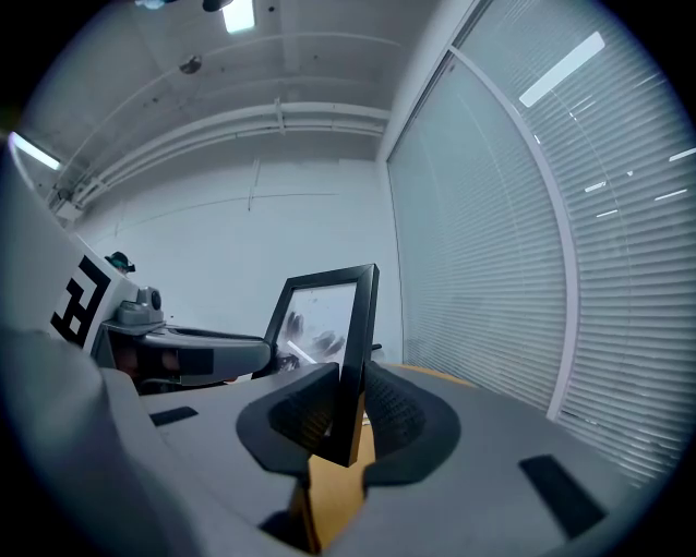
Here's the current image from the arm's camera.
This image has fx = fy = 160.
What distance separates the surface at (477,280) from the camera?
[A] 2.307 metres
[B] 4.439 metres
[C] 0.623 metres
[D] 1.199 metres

[C]

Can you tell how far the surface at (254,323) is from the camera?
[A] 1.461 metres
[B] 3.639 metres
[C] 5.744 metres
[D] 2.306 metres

[A]

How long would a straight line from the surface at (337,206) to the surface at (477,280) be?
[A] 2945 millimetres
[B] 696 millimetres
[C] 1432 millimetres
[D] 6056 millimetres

[C]

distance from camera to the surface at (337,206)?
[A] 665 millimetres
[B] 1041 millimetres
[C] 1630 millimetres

[C]

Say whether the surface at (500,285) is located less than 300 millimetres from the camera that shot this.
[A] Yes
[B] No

[B]

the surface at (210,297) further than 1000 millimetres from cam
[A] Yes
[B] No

[A]

